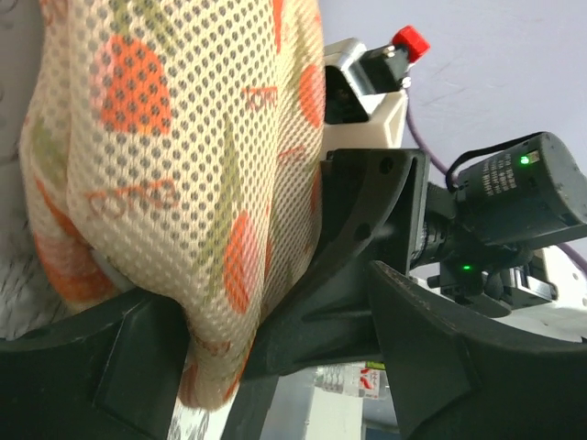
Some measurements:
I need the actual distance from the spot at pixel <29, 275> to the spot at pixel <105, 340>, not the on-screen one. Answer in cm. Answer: 5.0 centimetres
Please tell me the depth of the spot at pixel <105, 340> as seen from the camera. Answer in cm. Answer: 7.4 centimetres
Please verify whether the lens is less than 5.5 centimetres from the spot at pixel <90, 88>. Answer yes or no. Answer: no
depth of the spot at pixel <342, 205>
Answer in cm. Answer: 19.8 centimetres
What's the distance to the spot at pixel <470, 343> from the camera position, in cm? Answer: 6.8 centimetres
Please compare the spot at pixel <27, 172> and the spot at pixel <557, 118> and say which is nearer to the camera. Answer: the spot at pixel <27, 172>
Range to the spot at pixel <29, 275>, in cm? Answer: 10.5 centimetres
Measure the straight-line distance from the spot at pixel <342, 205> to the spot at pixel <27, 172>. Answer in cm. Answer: 14.4 centimetres
